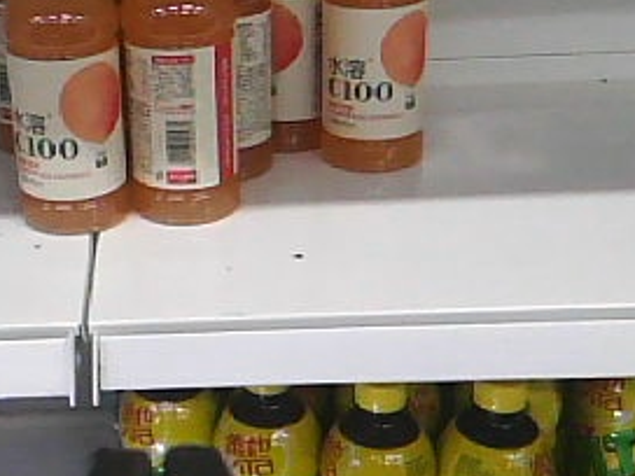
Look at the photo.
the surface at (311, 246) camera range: 63.7 centimeters
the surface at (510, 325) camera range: 56.9 centimeters
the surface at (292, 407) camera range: 70.4 centimeters
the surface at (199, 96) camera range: 62.4 centimeters
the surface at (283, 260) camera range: 62.0 centimeters
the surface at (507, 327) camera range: 56.8 centimeters
